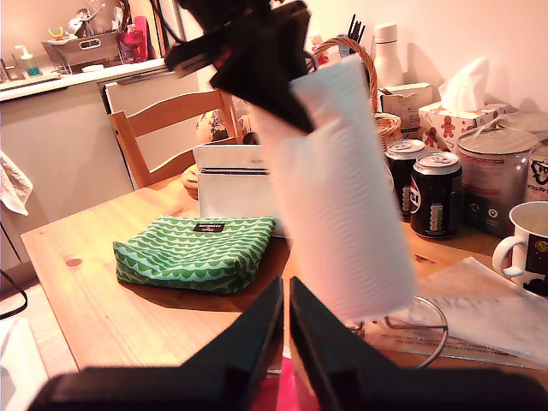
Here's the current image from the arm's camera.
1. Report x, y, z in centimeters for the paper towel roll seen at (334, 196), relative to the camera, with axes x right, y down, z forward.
(4.3, -0.9, 30.6)
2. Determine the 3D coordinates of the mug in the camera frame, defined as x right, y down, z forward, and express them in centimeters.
(28.0, 7.3, 44.0)
